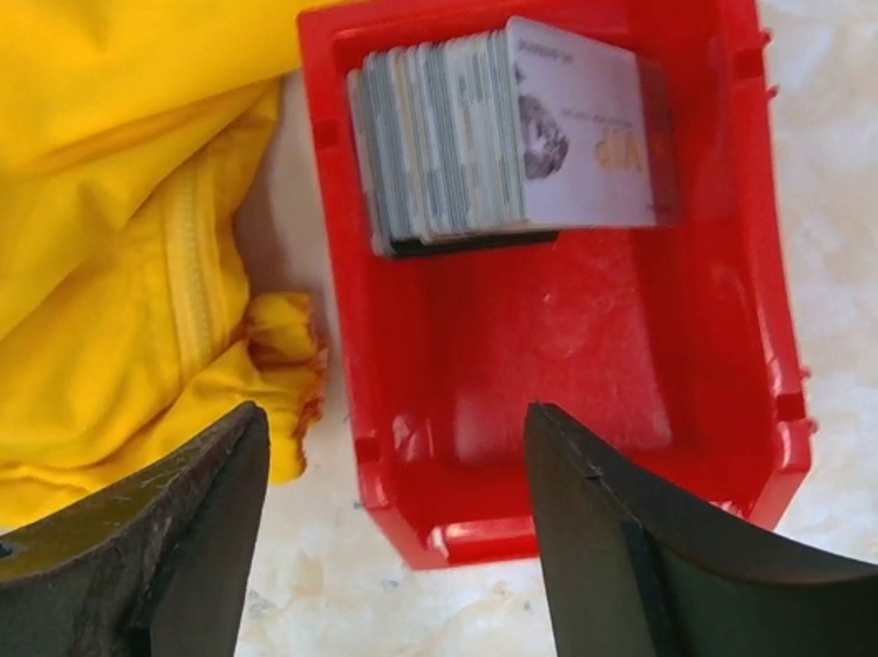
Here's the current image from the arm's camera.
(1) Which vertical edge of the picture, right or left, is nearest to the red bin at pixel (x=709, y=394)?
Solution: Right.
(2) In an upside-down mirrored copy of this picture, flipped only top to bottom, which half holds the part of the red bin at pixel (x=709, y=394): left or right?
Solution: Right.
